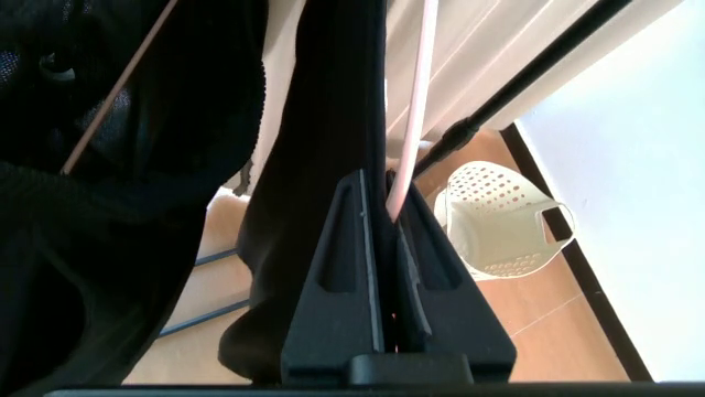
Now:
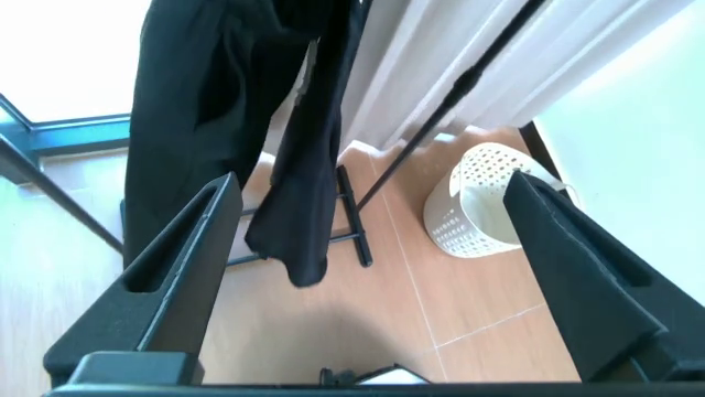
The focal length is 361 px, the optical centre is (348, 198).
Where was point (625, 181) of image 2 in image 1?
[616, 187]
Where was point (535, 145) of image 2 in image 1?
[518, 148]
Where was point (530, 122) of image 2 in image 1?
[511, 124]
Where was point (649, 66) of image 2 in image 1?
[637, 66]
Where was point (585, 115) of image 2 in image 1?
[570, 117]
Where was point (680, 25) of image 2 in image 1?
[669, 22]
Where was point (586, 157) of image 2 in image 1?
[573, 161]
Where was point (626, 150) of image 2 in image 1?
[616, 155]
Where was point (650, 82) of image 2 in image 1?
[639, 82]
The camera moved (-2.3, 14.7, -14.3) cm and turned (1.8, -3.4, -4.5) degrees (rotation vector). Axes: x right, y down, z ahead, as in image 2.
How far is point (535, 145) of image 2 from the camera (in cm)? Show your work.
Match in image 1: (518, 148)
Lens distortion: small
Without the rotation = (518, 148) rotated by (-1.8, 3.4, 4.5) degrees = (547, 173)
Disparity in y = 173 − 145 = 28 px
Pixels from centre = 173 − 198 = -25 px
Depth = (focal length × move down − pixels from centre × move ahead) ÷ disparity = (361 × 14.7 − (-25) × (-14.3)) ÷ 28 = (5306.7 − 357.5) ÷ 28 = 4949.2 ÷ 28 = 176.8 cm
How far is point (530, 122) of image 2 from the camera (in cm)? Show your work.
Match in image 1: (511, 124)
Lens distortion: small
Without the rotation = (511, 124) rotated by (-1.8, 3.4, 4.5) degrees = (542, 148)
Disparity in y = 148 − 122 = 26 px
Pixels from centre = 148 − 198 = -50 px
Depth = (focal length × move down − pixels from centre × move ahead) ÷ disparity = (361 × 14.7 − (-50) × (-14.3)) ÷ 26 = (5306.7 − 715) ÷ 26 = 4591.7 ÷ 26 = 176.6 cm
